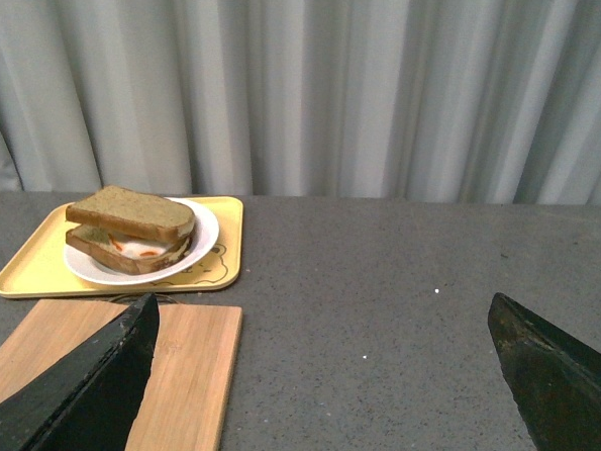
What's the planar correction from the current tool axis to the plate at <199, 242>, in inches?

Move 4.6 in to the left and 9.0 in down.

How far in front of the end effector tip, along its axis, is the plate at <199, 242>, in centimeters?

That'd be 36.3 cm.

